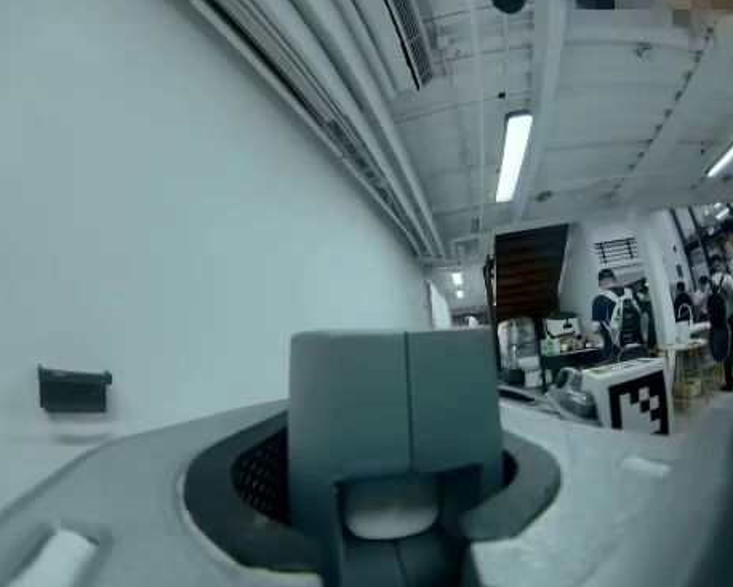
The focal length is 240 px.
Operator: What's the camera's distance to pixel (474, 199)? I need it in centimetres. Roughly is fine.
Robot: 280 centimetres.
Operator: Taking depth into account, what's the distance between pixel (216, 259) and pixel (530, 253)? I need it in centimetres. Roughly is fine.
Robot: 440 centimetres.
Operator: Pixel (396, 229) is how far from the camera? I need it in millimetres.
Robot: 3119 millimetres.
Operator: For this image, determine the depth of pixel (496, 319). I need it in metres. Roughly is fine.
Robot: 4.42 metres.
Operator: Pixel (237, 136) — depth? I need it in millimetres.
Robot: 885 millimetres.
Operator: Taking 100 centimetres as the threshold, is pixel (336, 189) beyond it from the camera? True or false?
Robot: True.
